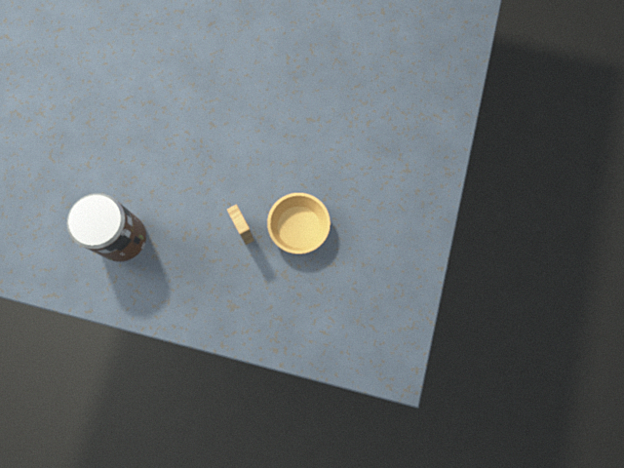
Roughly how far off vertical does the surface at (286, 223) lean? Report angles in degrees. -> 90 degrees
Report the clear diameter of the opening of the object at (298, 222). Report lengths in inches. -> 3.2 inches
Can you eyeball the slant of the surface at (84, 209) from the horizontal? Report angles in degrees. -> 0 degrees
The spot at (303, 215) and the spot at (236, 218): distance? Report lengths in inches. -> 4.6 inches
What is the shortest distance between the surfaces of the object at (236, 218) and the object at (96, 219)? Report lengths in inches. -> 5.1 inches
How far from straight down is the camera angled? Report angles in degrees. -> 13 degrees
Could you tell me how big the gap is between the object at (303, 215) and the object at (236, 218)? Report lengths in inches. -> 0.9 inches
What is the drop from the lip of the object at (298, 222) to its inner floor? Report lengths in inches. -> 1.0 inches
